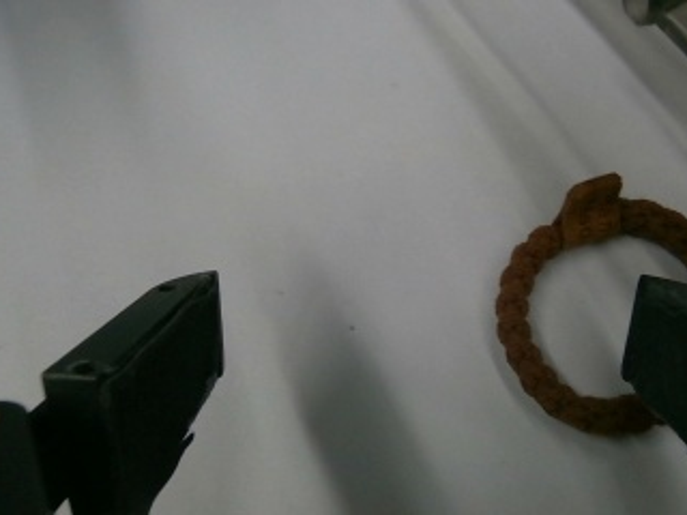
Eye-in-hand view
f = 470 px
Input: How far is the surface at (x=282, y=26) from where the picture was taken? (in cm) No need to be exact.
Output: Roughly 15 cm from the viewpoint.
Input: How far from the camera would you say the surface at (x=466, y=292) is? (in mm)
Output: Somewhere near 115 mm.
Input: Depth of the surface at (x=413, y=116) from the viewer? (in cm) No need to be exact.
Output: The surface at (x=413, y=116) sits about 13 cm away.
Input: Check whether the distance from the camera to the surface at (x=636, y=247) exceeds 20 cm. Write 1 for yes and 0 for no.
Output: 0
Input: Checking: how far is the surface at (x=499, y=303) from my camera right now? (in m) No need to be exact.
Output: I'd estimate 0.11 m.
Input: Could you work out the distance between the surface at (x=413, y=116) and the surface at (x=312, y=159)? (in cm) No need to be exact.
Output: My estimate is 3 cm.
